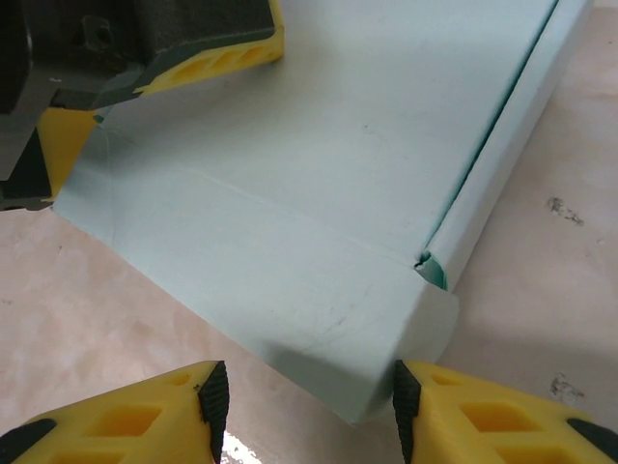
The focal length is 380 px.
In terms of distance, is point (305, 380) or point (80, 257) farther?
point (80, 257)

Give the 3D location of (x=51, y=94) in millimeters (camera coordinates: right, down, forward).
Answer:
(-47, -26, 69)

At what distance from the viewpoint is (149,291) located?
0.166 meters

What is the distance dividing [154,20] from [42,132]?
11.2cm

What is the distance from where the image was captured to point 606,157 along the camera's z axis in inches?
4.76

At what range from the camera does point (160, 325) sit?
6.17 inches

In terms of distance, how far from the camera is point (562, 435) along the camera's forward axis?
5.8 cm

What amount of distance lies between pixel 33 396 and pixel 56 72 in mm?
164

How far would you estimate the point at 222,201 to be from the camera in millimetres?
118

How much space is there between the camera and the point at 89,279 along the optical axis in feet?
0.594

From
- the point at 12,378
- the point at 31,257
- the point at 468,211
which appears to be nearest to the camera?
the point at 468,211

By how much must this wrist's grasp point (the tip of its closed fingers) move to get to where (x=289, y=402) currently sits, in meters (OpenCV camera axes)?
(-0.007, 0.020, 0.034)

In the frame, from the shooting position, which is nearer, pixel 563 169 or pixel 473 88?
pixel 473 88

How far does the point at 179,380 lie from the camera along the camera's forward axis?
0.080m

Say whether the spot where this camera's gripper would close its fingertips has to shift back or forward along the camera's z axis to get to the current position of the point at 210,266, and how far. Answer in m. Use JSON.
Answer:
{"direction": "forward", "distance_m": 0.020}

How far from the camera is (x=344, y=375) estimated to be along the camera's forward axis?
92mm

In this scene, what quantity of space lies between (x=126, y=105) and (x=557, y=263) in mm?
165

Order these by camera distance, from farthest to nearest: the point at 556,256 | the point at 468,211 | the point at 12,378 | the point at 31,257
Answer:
1. the point at 31,257
2. the point at 12,378
3. the point at 556,256
4. the point at 468,211

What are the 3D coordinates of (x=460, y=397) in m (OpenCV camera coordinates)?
(0.028, 0.030, 0.070)

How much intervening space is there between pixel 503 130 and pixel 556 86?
6.2 cm

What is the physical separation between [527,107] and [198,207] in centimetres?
9.8

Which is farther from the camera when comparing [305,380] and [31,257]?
[31,257]

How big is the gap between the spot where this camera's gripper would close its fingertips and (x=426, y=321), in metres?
0.032

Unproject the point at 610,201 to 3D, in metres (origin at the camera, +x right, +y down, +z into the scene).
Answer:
(0.093, -0.011, 0.116)

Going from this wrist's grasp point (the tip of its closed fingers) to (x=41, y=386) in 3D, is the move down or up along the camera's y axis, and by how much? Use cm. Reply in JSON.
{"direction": "down", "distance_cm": 3.2}

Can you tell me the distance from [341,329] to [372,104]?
0.207ft

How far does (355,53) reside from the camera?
117mm
